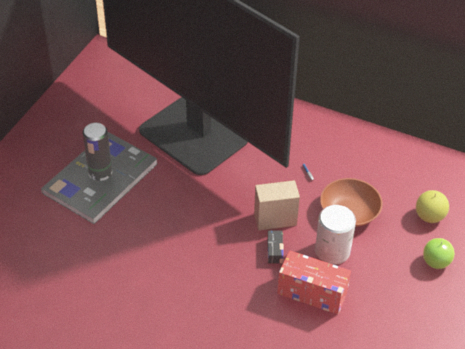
### What is the distance between the can at (97, 151) and the book at (103, 193), measured point to point?
Between the can at (97, 151) and the book at (103, 193), the distance is 0.10 metres.

### Estimate the true distance between the bowl at (354, 198) and the box at (313, 282).
In the real scene, the bowl at (354, 198) and the box at (313, 282) are separated by 0.31 metres, point to point.

### So how far is the surface at (147, 186) from the surface at (179, 86)?
The actual distance between the surface at (147, 186) and the surface at (179, 86) is close to 0.24 metres.

### Looking at this photo, what's the depth of the box at (313, 282)?
Along the camera's viewing axis, the box at (313, 282) is 1.84 metres out.

### Where along the depth axis is the can at (97, 151), counting from the camera?
The can at (97, 151) appears at a camera distance of 2.01 metres.

### Give the depth of the bowl at (354, 198) relative to the camera.
The distance between the lens and the bowl at (354, 198) is 2.08 metres.

### Is the book at (103, 193) at less than 0.85 metres from the camera? Return a boolean.
false

